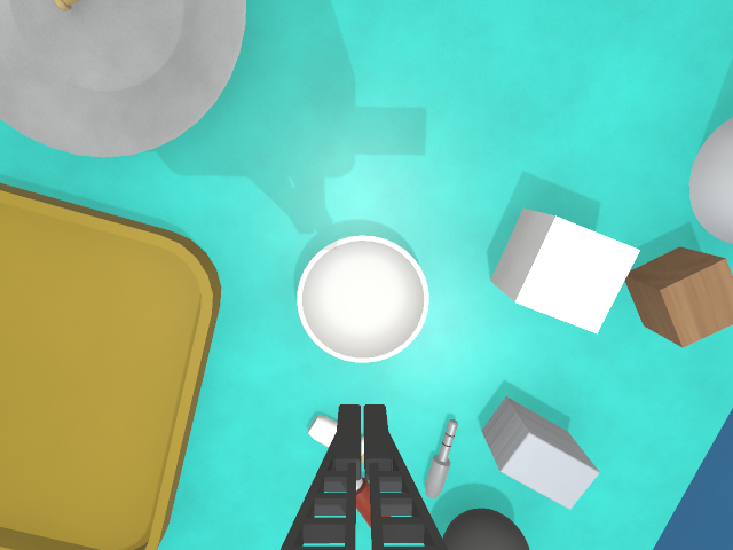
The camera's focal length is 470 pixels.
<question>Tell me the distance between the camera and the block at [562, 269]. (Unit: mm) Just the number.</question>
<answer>246</answer>
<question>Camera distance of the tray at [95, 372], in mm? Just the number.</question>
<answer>305</answer>
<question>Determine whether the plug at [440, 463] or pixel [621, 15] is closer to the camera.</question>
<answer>pixel [621, 15]</answer>
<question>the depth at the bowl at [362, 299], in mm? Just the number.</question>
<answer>295</answer>
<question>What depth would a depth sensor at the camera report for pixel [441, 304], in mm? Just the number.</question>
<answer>300</answer>
